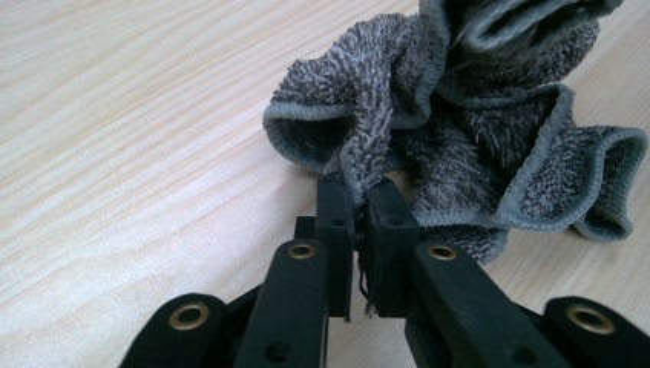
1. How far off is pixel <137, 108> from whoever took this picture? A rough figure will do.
16 cm.
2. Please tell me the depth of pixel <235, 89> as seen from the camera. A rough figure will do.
17 cm.
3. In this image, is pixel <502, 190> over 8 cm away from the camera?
Yes.
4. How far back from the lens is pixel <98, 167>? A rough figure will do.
14 cm.
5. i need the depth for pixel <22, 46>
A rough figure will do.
18 cm.
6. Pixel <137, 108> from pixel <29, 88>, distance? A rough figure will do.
6 cm.
